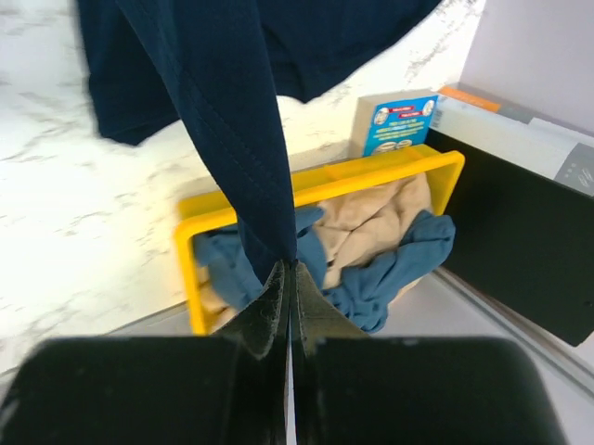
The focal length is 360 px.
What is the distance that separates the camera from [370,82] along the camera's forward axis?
1.422ft

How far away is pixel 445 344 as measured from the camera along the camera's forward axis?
0.112ft

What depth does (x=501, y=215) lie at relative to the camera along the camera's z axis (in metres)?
0.48

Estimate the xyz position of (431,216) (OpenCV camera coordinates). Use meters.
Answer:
(0.172, -0.009, 0.459)

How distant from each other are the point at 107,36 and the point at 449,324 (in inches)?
22.19

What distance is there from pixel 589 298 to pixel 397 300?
24.9cm

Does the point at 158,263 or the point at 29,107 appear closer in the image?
the point at 29,107

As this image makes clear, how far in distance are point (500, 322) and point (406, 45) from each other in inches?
16.82

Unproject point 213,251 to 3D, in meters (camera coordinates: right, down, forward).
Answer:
(-0.081, 0.028, 0.360)

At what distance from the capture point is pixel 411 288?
2.023ft

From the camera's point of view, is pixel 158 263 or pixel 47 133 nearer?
pixel 47 133

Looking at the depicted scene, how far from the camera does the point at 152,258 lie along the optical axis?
396 millimetres

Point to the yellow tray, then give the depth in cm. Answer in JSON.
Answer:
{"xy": [186, 269], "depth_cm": 34.8}

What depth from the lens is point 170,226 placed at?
0.39m

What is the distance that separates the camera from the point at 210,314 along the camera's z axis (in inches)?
18.35

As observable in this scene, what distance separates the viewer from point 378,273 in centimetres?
42.9

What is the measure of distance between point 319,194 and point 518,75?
1.059 ft

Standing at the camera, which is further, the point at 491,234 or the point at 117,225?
the point at 491,234
